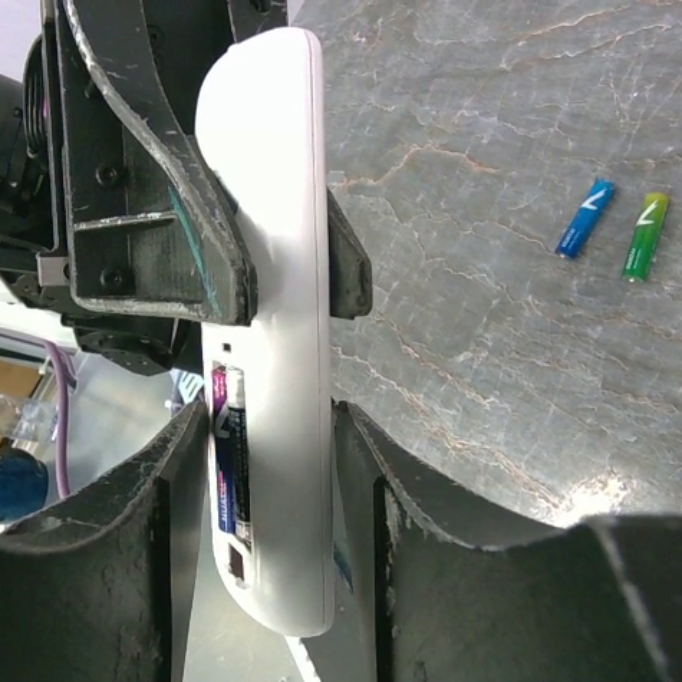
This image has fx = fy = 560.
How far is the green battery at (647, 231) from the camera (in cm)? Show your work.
True size ≈ 4.4 cm
Edge pixels: (633, 281), (659, 193)
Apparent size = sqrt((659 - 633)^2 + (281 - 193)^2) = 92 px
Depth = focal length * true size / apparent size = 560 * 4.4 / 92 = 26.8 cm
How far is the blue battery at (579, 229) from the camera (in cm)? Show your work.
True size ≈ 4.3 cm
Edge pixels: (563, 256), (608, 181)
Apparent size = sqrt((608 - 563)^2 + (256 - 181)^2) = 87 px
Depth = focal length * true size / apparent size = 560 * 4.3 / 87 = 27.7 cm
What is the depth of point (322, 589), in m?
0.13
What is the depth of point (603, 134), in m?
0.30
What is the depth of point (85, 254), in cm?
16.3
